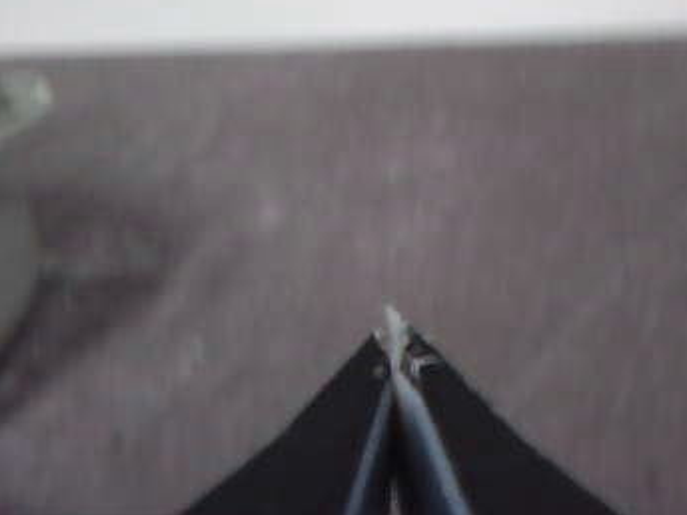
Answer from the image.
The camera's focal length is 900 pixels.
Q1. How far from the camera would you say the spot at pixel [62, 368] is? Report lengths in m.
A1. Around 0.407 meters

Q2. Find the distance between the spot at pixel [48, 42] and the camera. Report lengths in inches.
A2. Around 33.6 inches

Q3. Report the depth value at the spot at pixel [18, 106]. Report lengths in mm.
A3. Around 344 millimeters

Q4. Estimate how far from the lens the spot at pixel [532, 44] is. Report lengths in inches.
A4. Around 28.7 inches

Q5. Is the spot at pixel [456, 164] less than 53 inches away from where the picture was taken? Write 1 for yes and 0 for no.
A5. 1

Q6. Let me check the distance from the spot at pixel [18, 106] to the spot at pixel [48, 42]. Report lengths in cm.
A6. Around 55.3 centimeters

